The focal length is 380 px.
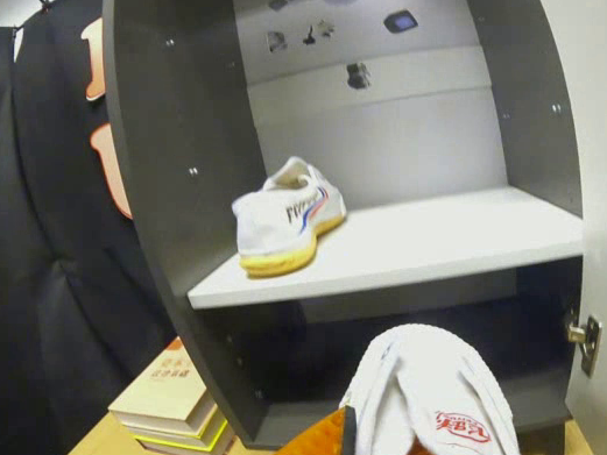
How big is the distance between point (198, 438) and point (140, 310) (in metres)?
0.529

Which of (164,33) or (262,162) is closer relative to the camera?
(164,33)

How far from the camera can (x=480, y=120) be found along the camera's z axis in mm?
458

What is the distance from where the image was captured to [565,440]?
0.985 feet

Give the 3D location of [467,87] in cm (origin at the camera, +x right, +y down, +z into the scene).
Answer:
(21.2, -22.1, 44.8)

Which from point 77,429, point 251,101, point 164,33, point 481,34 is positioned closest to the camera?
point 164,33

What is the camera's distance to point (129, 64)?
27.4 centimetres

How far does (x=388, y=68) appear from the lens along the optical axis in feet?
1.542

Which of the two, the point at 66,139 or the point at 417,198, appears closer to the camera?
the point at 417,198

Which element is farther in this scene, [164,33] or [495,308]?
[495,308]

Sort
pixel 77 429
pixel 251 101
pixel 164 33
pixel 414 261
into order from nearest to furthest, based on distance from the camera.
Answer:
pixel 414 261, pixel 164 33, pixel 251 101, pixel 77 429

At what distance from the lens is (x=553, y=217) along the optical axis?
0.285 metres

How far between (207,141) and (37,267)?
0.773 meters

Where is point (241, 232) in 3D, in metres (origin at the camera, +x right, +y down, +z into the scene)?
(-0.050, 0.004, 0.308)

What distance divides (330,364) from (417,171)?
31.3 centimetres

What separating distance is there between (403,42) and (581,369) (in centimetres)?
49.2

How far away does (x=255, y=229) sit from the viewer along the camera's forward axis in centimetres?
30.0

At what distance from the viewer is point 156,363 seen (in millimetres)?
557

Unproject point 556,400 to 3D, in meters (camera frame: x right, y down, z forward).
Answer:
(0.226, 0.180, 0.257)

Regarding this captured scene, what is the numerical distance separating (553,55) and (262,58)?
0.398 m

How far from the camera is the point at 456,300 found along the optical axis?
0.499 meters

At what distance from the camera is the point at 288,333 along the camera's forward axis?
48.2cm

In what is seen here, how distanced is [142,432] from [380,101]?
0.632 meters
